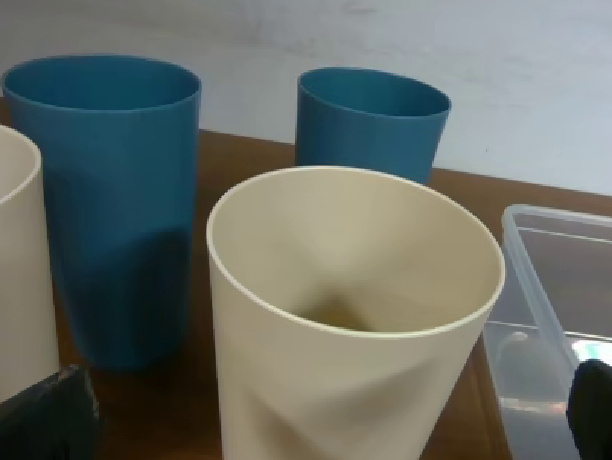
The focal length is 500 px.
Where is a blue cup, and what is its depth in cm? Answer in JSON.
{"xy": [105, 157], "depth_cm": 21.7}
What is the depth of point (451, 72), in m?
0.570
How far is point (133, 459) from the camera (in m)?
0.247
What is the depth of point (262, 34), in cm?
56.7
